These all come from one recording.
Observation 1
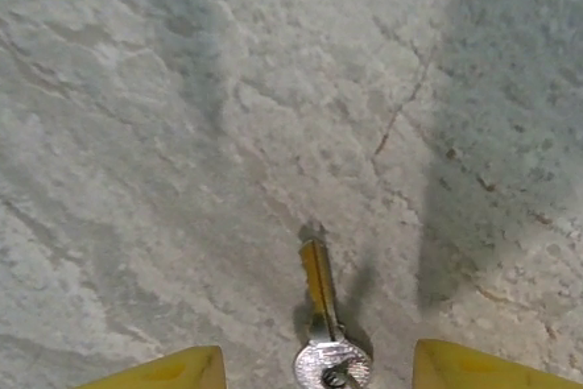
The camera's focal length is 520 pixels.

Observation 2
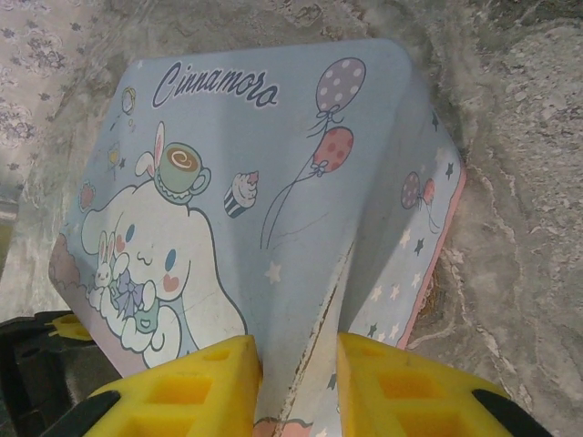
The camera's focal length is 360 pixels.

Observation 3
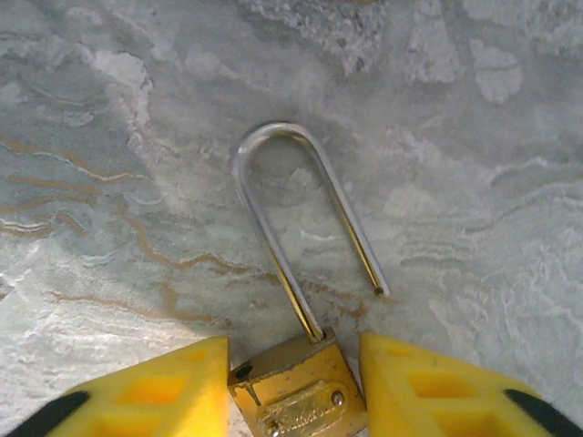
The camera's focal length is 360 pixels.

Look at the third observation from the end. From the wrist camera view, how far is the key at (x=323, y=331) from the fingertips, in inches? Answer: around 0.4 inches
